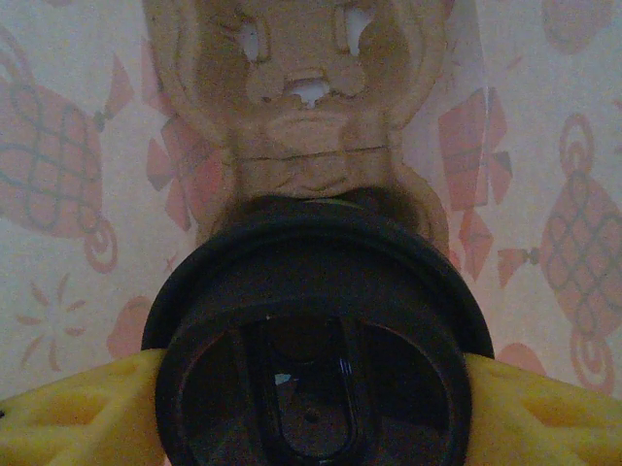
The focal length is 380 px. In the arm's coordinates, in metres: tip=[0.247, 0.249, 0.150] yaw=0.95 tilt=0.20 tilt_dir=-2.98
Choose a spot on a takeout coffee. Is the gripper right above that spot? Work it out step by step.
Takeout coffee: pixel (311, 340)
Spot straight below the gripper: (316, 372)
Gap right in the picture ≈ 0.000 m
Gap up in the picture ≈ 0.011 m
Picture right, in the arm's axes = (cos(yaw), sin(yaw)) = (cos(0.95), sin(0.95)) = (0.582, 0.813)
Picture up, in the arm's axes = (-sin(yaw), cos(yaw)) = (-0.813, 0.582)
Move = gap right · picture right + gap up · picture up = 0.000 · (0.582, 0.813) + 0.011 · (-0.813, 0.582) = (-0.009, 0.006) m
New position = tip + move = (0.247, 0.249) + (-0.009, 0.006) = (0.238, 0.255) m
Length of the move = √((-0.009)² + 0.006²) = 0.011 m
Lined up (within 0.02 m)? 0.011 < 0.02, so yes
